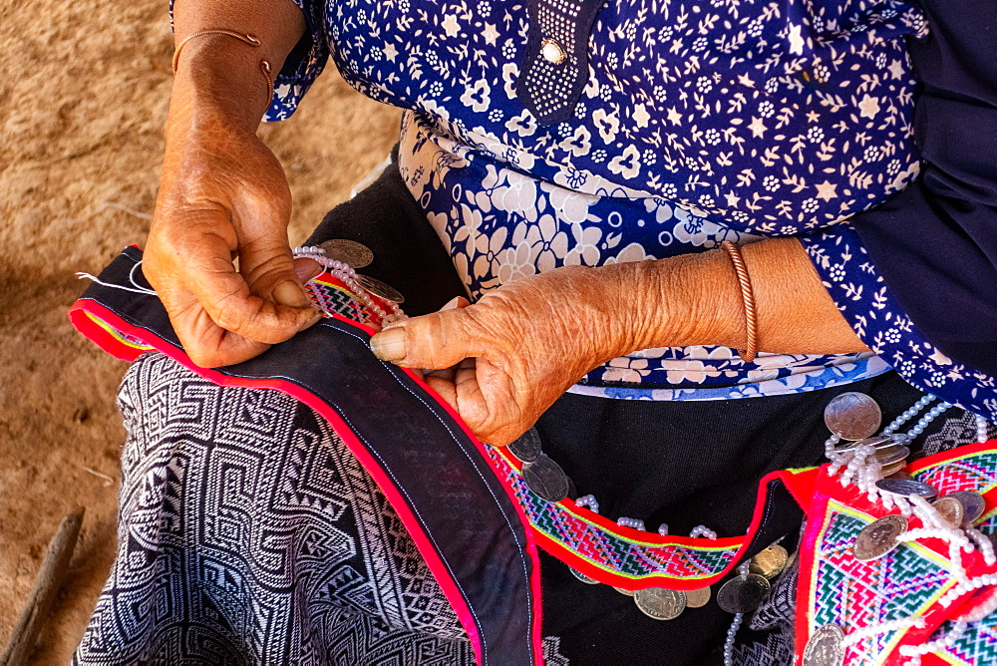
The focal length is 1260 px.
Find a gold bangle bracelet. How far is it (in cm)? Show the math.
Location: (745, 301)
Endpoints: (729, 240), (754, 359)
Span in pixels = sqrt((754 - 729)^2 + (359 - 240)^2) = 122 px
Real span ≈ 6.0 cm
Depth = focal length * real span / span in pixels = 1260 * 6.0 / 122 = 62.0 cm
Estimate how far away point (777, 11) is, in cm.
54.6
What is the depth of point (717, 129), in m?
0.580
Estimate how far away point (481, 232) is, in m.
0.710
